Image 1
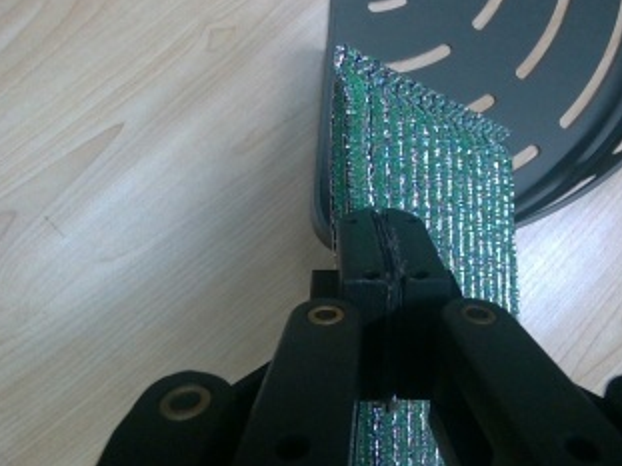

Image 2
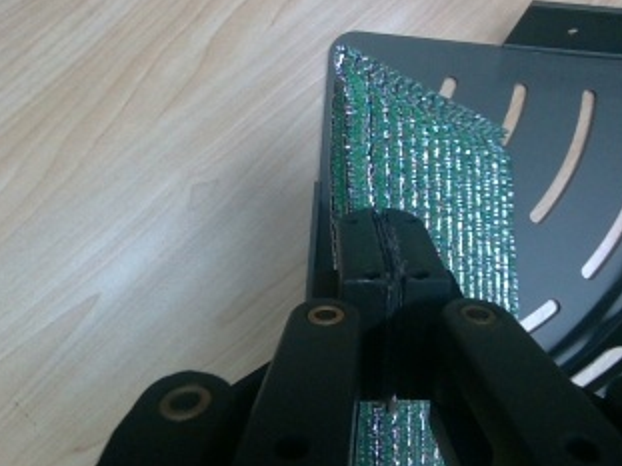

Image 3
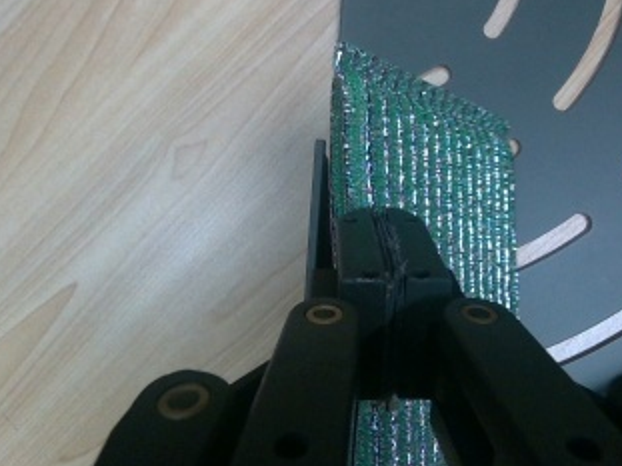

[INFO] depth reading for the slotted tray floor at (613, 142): 16 cm
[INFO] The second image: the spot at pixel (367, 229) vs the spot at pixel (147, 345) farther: The spot at pixel (147, 345)
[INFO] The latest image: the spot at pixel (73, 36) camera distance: 20 cm
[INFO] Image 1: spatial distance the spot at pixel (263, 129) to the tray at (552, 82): 18 cm
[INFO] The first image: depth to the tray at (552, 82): 26 cm
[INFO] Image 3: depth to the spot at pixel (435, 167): 14 cm
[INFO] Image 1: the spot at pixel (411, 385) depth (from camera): 8 cm
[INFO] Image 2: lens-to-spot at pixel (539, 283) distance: 22 cm
